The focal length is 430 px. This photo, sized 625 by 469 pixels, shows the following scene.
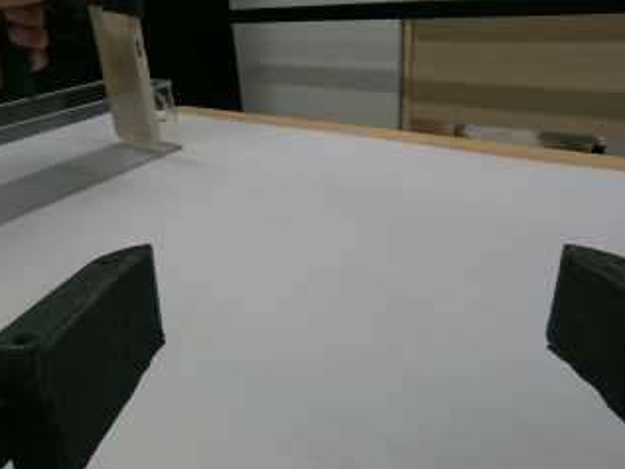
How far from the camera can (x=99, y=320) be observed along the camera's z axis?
0.069m

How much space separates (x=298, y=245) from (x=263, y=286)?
4.8 centimetres

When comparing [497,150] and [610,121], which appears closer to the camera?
[497,150]

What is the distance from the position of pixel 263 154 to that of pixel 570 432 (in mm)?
366

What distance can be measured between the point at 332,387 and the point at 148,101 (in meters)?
0.373

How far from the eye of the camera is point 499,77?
133.8 centimetres

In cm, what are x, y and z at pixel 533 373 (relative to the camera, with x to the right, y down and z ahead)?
(9.8, 6.2, 18.8)

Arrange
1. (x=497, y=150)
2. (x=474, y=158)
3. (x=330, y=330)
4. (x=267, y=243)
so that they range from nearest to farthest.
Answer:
(x=330, y=330)
(x=267, y=243)
(x=474, y=158)
(x=497, y=150)

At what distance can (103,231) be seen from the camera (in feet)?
1.090

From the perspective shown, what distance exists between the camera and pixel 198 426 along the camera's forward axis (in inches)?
7.02

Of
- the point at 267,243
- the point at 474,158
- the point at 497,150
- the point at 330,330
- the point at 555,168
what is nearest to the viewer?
the point at 330,330

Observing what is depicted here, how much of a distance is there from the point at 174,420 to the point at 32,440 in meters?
0.135

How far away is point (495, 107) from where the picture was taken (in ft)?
4.563

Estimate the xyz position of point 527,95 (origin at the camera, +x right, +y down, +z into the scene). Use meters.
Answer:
(0.668, -0.431, 1.320)

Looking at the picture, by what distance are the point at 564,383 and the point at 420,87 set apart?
1457 millimetres

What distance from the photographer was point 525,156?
45.7 cm

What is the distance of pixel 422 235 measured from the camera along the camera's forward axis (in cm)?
29.4

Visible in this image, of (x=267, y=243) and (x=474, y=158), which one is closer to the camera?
(x=267, y=243)

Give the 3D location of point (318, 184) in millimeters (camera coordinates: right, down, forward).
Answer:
(5, -44, 380)

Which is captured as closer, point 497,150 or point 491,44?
point 497,150

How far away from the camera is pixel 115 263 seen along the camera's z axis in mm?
80

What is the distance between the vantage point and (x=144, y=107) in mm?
442

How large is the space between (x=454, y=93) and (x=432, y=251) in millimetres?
1323
